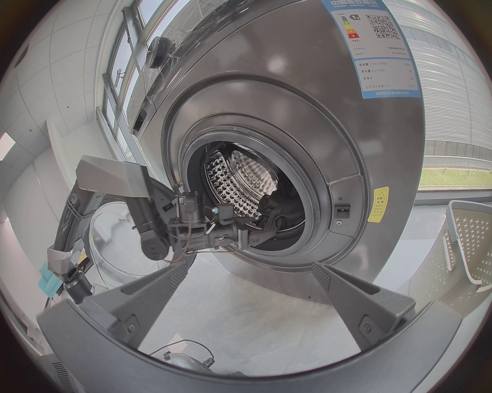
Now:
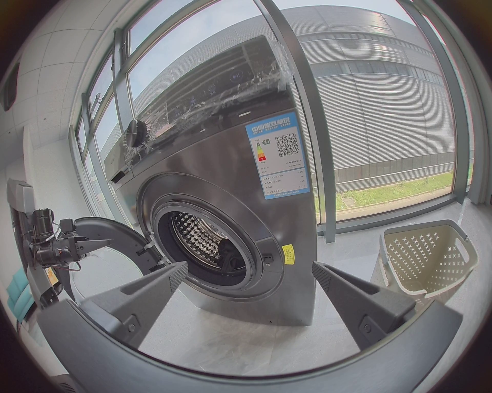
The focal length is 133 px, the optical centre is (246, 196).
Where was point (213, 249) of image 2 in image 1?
[251, 209]
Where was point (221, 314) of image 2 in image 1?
[254, 281]
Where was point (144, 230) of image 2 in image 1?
[172, 182]
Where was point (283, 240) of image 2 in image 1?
[376, 181]
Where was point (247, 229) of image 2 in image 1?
[322, 160]
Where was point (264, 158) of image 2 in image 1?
[356, 35]
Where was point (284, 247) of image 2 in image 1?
[376, 191]
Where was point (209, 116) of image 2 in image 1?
out of view
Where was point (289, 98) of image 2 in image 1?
out of view
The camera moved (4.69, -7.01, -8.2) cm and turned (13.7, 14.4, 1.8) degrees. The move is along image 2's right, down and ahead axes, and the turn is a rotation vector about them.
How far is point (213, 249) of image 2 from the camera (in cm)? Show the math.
In image 1: (251, 209)
Lens distortion: small
Corrected for the turn = (251, 209) rotated by (-13.7, -14.4, -1.8) degrees = (217, 244)
Disparity in y = 244 - 249 = -5 px, too small to triangulate
Depth by eye ≈ 49.8 cm
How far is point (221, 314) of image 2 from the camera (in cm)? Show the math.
In image 1: (254, 281)
Lens distortion: too large to triangulate
Depth by eye ≈ 51.0 cm
